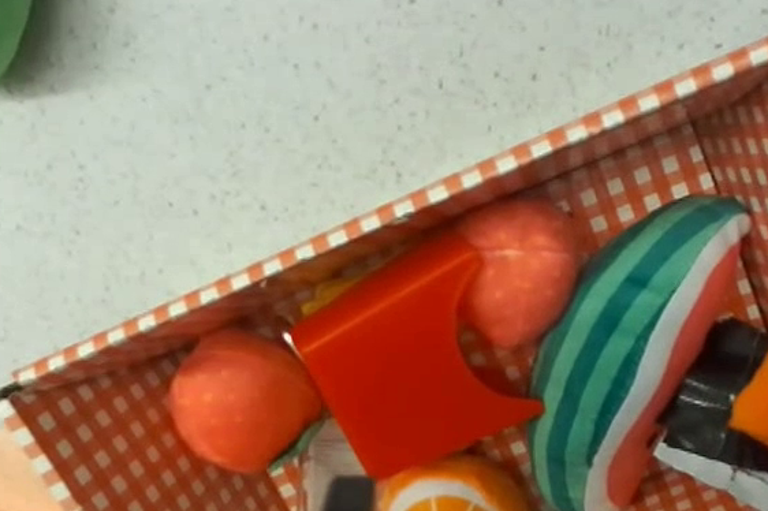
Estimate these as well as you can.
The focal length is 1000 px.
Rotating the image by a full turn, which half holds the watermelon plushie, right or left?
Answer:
right
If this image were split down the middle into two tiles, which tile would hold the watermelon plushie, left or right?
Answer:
right
